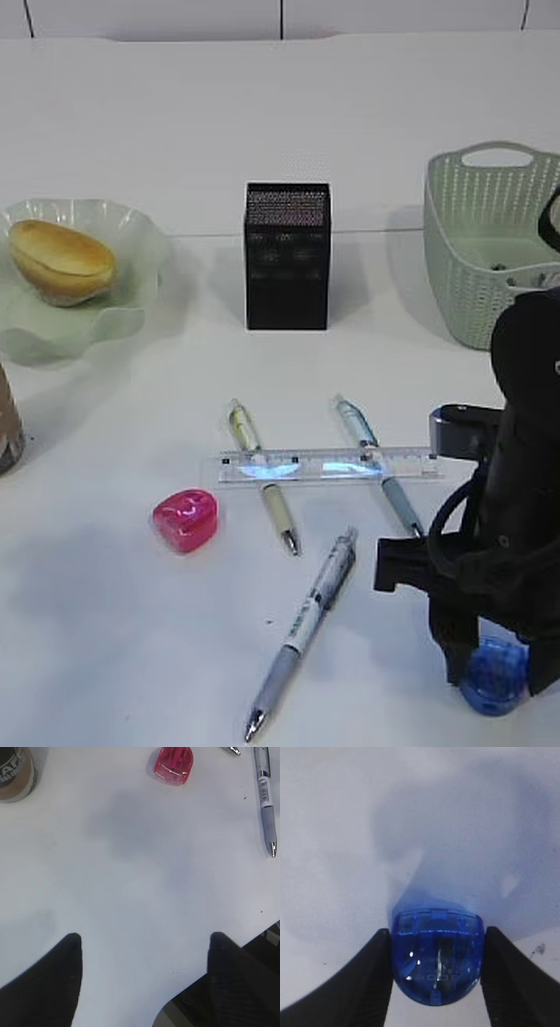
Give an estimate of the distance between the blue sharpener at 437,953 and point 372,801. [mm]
62mm
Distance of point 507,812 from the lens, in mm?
About 103mm.
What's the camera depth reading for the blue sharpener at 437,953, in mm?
Close to 111mm.
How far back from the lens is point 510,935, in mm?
The depth is 128mm.
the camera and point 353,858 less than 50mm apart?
Nope.
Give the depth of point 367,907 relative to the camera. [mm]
It's 126mm away.
